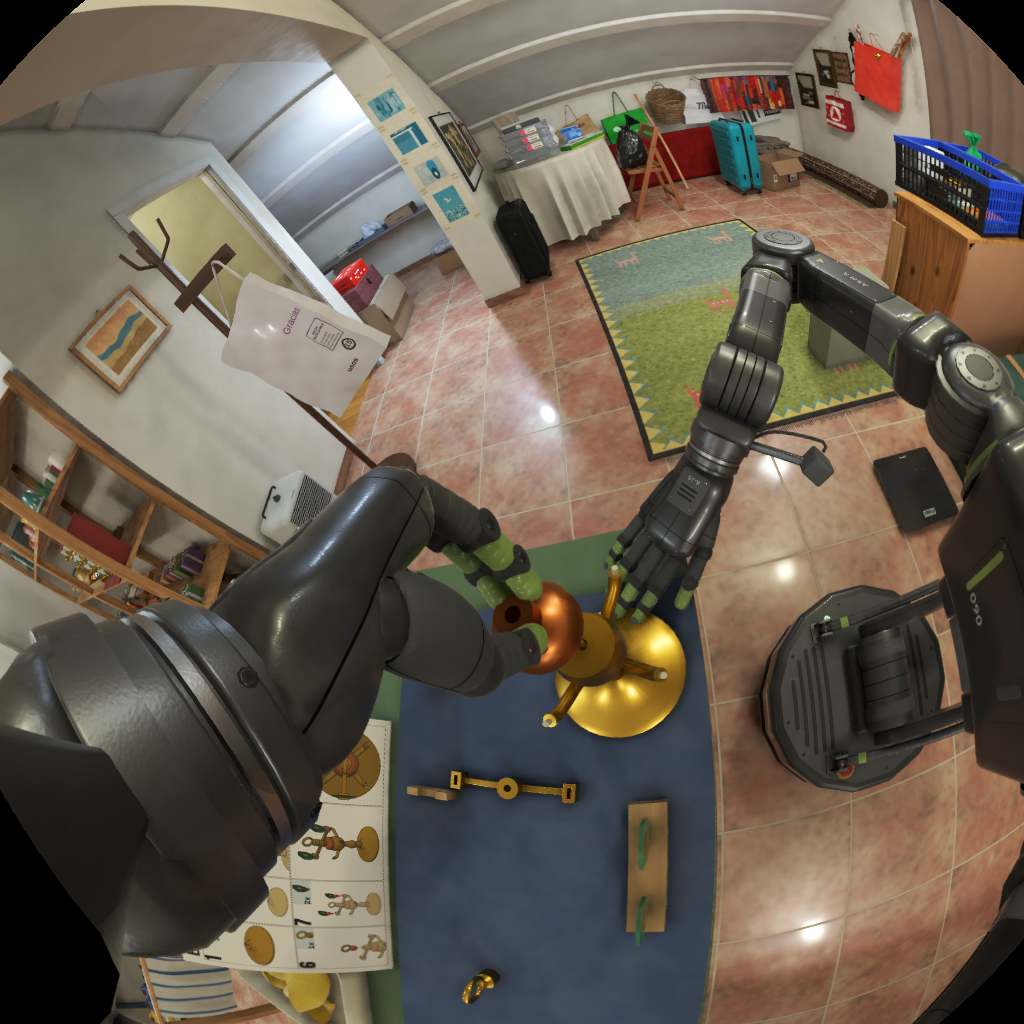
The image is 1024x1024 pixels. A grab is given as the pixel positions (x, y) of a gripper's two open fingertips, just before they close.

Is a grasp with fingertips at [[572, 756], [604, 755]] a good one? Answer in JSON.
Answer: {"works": false, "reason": "misses"}

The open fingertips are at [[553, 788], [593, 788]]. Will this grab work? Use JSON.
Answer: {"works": true}

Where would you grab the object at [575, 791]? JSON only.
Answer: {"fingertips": [[557, 789], [589, 792]]}

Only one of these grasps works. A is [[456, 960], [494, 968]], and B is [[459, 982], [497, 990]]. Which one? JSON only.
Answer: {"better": "B", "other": "misses"}

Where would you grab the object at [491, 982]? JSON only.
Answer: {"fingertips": [[477, 1007], [480, 963]]}

